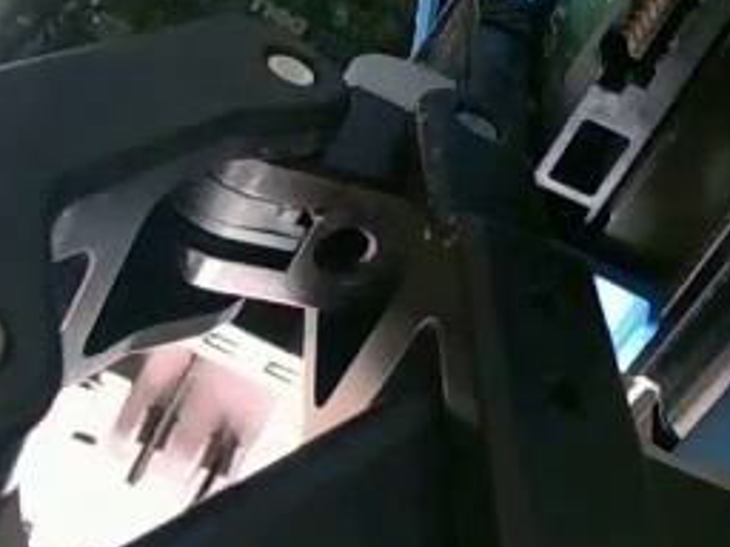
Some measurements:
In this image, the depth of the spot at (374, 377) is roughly 10.2 centimeters.
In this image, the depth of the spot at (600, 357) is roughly 8.7 centimeters.
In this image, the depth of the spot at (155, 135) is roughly 9.4 centimeters.
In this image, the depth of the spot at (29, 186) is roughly 8.4 centimeters.
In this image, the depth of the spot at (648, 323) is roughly 13.1 centimeters.
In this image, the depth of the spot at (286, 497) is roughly 7.5 centimeters.
